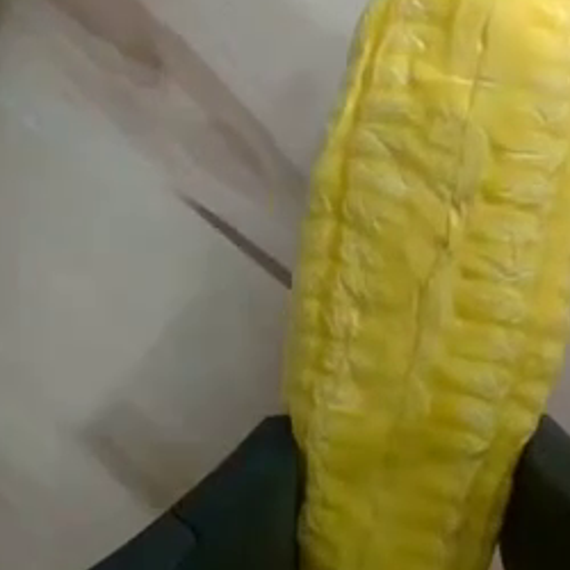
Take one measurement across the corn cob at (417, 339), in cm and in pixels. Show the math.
Actual size ≈ 3.5 cm
Endpoints: (293, 318), (562, 365)
Apparent size = √((562 − 293)² + (365 − 318)²) = 273 px
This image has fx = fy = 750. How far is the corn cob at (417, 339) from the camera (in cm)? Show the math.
Distance = focal length × actual size ÷ apparent size = 750 × 3.5 ÷ 273 = 9.6 cm
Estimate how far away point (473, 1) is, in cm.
9.1
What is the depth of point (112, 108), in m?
0.136
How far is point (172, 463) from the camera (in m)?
0.127
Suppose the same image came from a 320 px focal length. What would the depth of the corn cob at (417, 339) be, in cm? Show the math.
Distance = focal length × actual size ÷ apparent size = 320 × 3.5 ÷ 273 = 4.1 cm
